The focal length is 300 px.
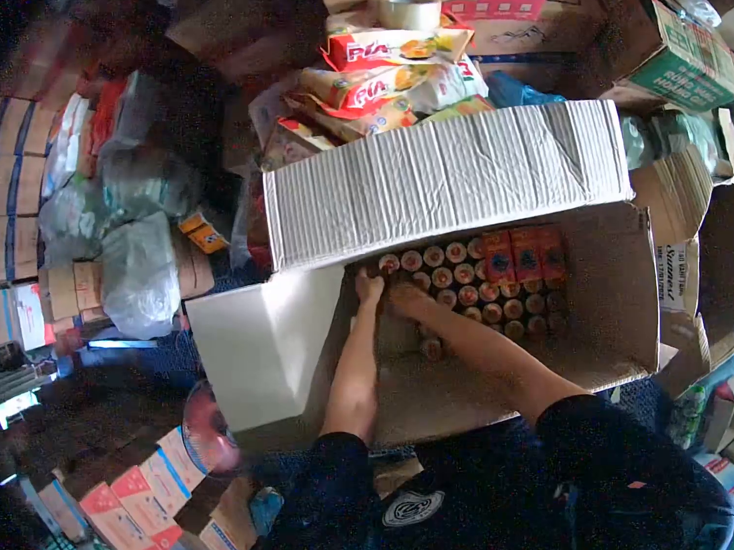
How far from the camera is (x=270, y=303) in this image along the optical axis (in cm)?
37.2

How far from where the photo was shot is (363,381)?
1.336ft

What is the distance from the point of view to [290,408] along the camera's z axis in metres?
0.382

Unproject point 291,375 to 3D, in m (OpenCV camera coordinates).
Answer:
(-0.108, 0.138, 0.391)

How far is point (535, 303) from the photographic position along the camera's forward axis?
0.613m

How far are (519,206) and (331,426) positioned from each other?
352mm

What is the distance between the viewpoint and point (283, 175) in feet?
1.186

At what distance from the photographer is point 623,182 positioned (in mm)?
261

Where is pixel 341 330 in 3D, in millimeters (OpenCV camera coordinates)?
(-47, 99, 534)

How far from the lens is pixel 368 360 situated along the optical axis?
17.68 inches

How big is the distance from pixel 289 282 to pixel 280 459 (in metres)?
0.250

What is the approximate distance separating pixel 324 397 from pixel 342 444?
7.6 centimetres

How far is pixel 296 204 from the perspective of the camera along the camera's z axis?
14.13 inches

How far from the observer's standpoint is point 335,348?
49.2 cm

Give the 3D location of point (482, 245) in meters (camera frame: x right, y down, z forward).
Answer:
(0.251, -0.067, 0.620)
